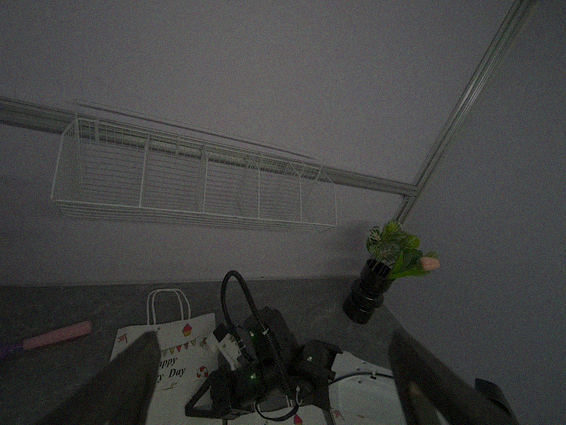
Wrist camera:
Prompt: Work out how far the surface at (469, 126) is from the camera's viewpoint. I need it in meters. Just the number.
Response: 0.782

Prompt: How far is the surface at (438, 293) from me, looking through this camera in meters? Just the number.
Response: 0.794

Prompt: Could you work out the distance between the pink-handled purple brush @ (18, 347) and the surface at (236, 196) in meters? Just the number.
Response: 0.512

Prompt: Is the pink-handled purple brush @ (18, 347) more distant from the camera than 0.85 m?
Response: No

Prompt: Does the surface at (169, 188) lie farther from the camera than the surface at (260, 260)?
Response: No

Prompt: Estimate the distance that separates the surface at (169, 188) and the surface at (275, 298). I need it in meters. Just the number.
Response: 0.440

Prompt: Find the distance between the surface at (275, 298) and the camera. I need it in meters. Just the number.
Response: 0.754

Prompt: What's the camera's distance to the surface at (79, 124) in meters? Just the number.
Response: 0.439

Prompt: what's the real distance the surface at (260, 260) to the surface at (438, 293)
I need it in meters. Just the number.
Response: 0.577

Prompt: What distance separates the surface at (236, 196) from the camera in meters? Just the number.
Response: 0.647

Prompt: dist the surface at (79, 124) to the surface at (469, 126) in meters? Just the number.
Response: 1.045

